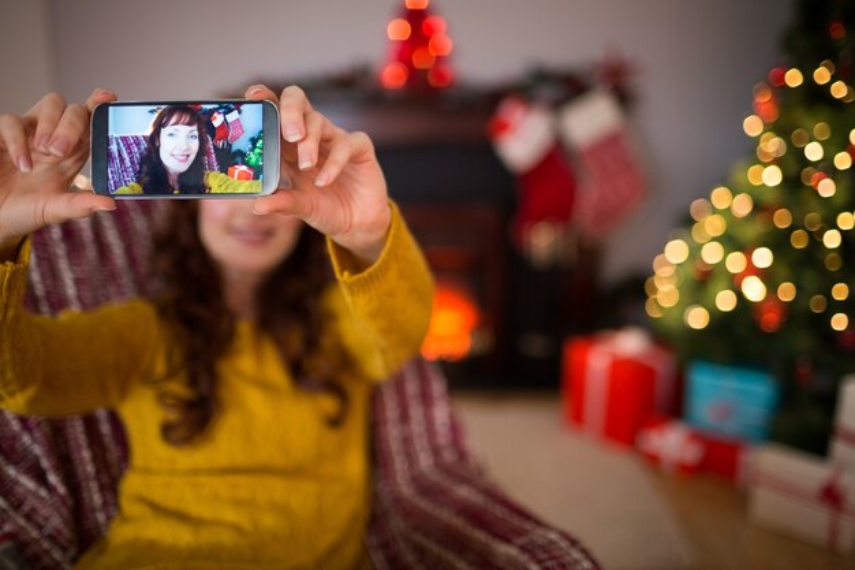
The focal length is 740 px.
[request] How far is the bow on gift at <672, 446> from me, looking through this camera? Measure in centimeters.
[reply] 198.2 centimeters
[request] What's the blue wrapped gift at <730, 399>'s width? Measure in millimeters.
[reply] 244 millimeters
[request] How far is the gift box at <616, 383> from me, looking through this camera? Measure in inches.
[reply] 83.4 inches
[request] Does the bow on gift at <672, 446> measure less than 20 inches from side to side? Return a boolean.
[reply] True
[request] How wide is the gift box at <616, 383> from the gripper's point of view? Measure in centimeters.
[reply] 33.2 centimeters
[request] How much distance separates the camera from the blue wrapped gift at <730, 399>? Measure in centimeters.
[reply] 197.2 centimeters
